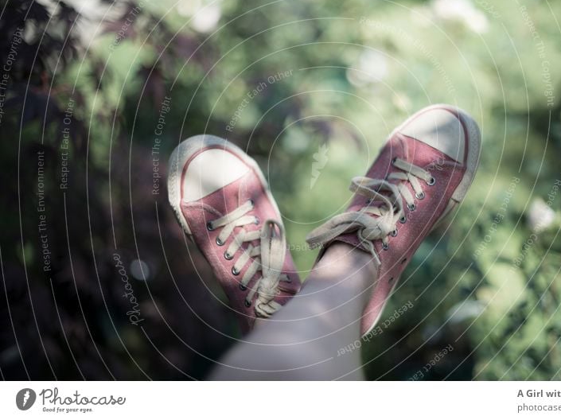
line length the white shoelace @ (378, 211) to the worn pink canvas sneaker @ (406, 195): 1.4 inches.
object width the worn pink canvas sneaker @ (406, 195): 3.3 inches.
